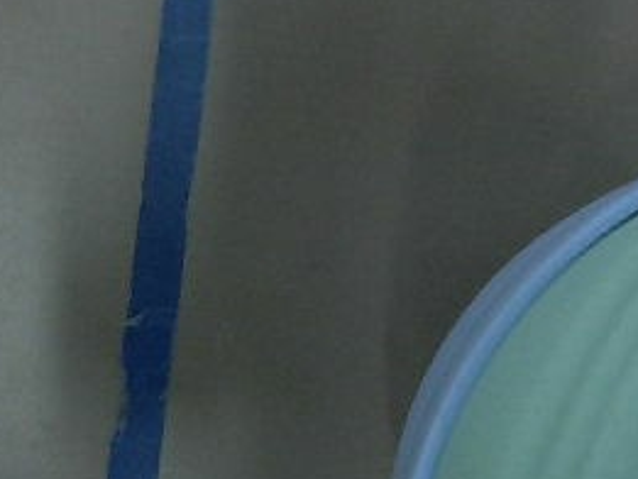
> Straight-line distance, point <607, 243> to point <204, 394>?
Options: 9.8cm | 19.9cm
9.8cm
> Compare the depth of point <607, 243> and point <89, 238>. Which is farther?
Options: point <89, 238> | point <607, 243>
point <89, 238>
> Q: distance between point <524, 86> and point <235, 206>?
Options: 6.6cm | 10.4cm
6.6cm
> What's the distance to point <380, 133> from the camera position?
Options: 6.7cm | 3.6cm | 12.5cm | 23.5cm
23.5cm
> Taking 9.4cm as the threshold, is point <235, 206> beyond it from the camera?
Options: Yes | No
Yes
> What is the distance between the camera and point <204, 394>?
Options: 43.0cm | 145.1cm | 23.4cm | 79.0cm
23.4cm
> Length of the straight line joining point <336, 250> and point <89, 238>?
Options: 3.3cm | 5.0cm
5.0cm
